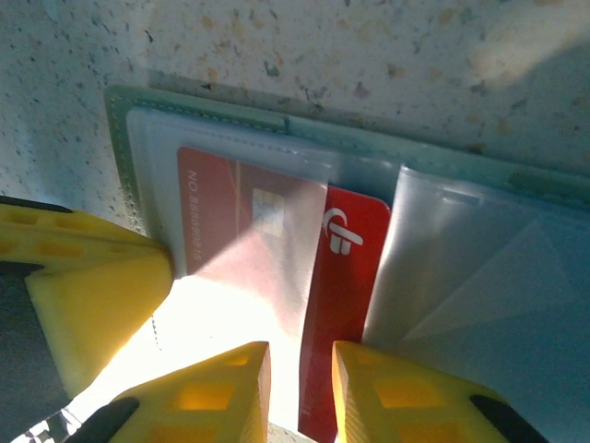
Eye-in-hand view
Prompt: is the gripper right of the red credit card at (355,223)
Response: no

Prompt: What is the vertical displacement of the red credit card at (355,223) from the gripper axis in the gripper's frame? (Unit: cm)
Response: up: 3.9 centimeters

